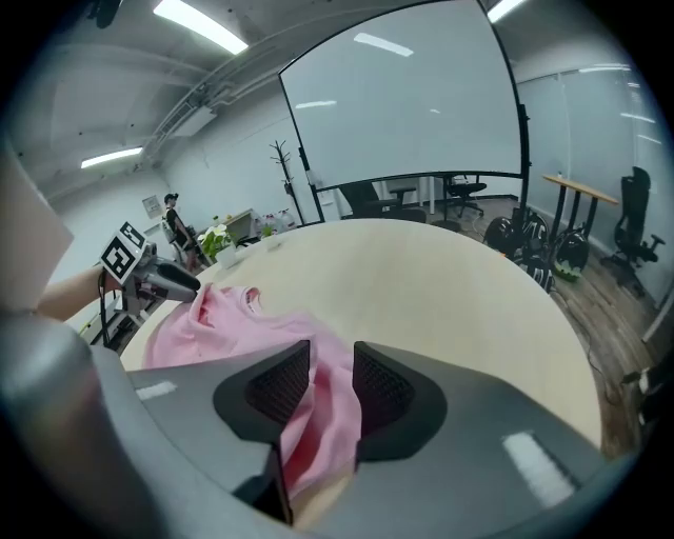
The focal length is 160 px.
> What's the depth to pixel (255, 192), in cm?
290.2 cm.
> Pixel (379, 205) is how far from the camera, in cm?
96.2 cm.
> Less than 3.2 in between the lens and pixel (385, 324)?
No.
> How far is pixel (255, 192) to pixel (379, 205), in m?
2.924 m.
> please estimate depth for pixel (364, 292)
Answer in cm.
24.7 cm.
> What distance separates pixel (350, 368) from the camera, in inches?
5.6 in.
